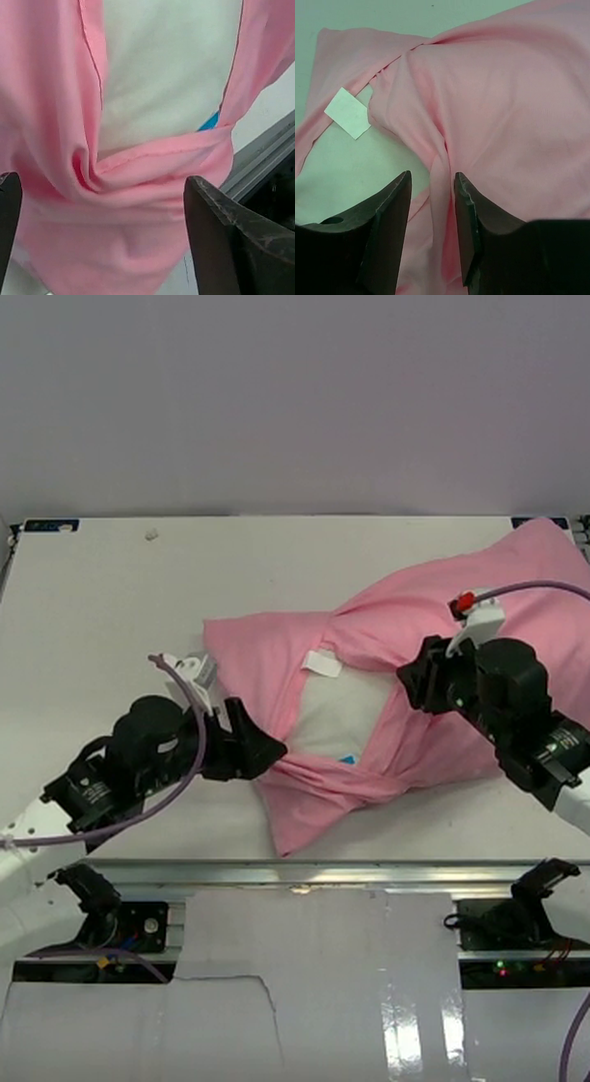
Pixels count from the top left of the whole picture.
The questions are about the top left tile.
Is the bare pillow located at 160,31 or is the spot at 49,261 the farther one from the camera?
Looks like the spot at 49,261.
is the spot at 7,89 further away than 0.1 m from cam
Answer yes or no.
yes
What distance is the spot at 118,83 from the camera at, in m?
Its depth is about 0.182 m.
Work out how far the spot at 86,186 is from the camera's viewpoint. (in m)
Roughly 0.173 m from the viewpoint.
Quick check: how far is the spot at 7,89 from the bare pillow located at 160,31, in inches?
About 3.3 in.
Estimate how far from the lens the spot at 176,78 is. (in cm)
I'd say 20.6 cm.
